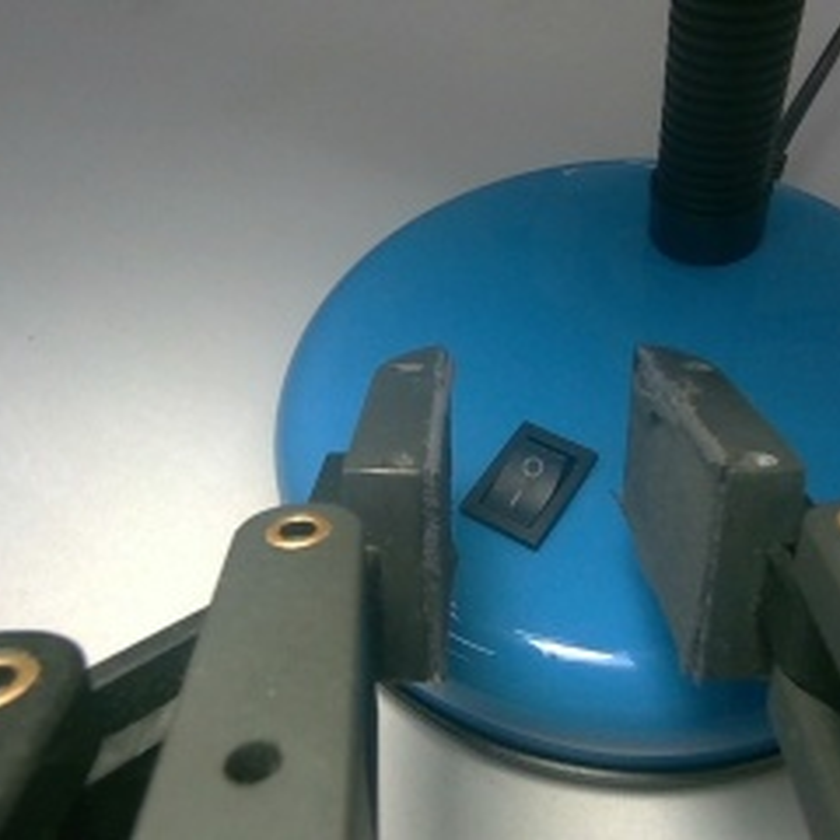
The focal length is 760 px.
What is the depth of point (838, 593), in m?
0.064
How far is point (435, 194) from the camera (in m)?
0.219
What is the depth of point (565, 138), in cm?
22.7
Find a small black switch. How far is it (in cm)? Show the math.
Position in the image: (519, 498)
Edge pixels: (494, 458), (563, 506)
Size in the image = √((563 - 494)² + (506 - 458)²) = 84 px
Physical size ≈ 1.5 cm
Distance from the camera = focal length · physical size / size in the image = 760 · 1.5 / 84 = 13.6 cm
